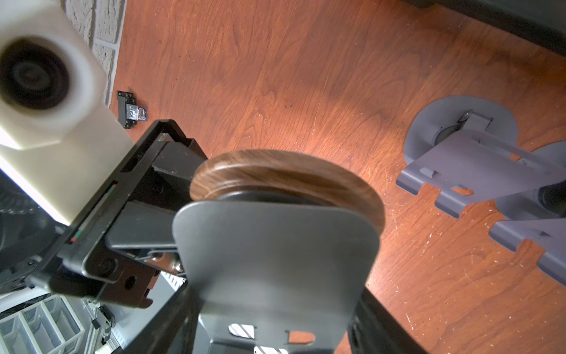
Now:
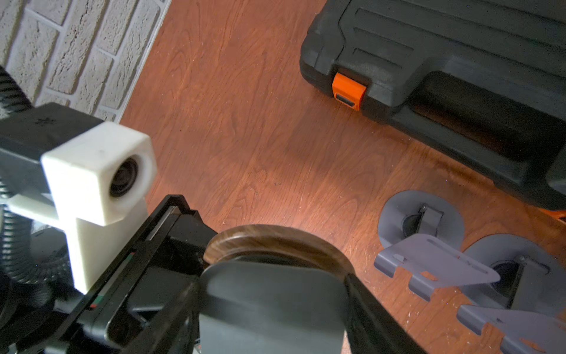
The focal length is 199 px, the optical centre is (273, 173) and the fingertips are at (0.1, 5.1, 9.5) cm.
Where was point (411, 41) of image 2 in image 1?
out of view
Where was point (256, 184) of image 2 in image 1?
[265, 109]
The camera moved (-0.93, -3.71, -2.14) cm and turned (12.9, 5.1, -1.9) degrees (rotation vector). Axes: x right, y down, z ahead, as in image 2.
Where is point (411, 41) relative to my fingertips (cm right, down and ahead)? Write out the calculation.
Match in image 1: out of view, so can't triangulate
Depth ≈ 18.1 cm
Right of the camera ≈ 12.6 cm
Down from the camera ≈ -11.3 cm
Offset = (right, down, depth) - fingertips = (12.6, -11.3, 18.1) - (0.1, 5.1, 9.5) = (12.5, -16.4, 8.6) cm
Between the fingers? no
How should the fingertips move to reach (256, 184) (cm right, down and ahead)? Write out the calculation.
Match in image 1: (265, 109)
Lens distortion: small, but non-square pixels can throw off triangulation
Depth ≈ 31.8 cm
Right of the camera ≈ -2.6 cm
Down from the camera ≈ 1.6 cm
Offset = (right, down, depth) - fingertips = (-2.6, 1.6, 31.8) - (0.1, 5.1, 9.5) = (-2.7, -3.5, 22.3) cm
Between the fingers? no
